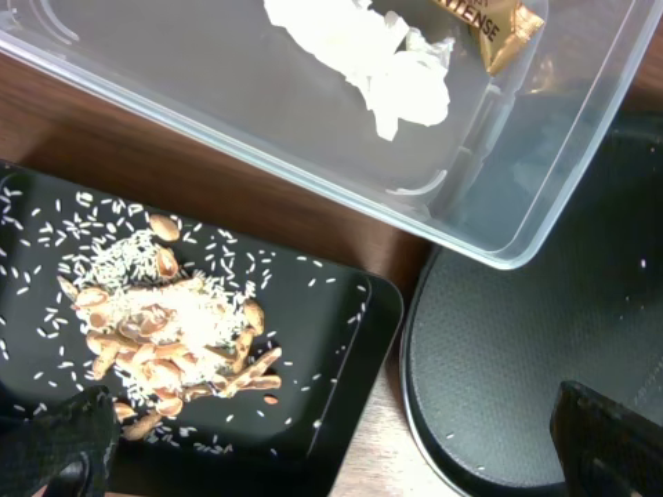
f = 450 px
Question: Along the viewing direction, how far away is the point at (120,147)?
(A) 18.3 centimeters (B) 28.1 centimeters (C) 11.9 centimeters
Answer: B

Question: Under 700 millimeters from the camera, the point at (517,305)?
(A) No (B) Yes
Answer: B

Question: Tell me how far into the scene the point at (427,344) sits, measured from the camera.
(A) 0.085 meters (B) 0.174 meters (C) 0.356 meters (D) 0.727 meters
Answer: C

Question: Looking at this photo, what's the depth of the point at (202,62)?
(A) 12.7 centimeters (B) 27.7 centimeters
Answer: B

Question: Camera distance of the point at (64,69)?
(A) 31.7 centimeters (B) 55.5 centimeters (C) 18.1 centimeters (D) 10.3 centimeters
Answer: C

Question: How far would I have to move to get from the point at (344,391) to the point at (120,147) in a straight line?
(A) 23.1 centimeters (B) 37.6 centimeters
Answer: A

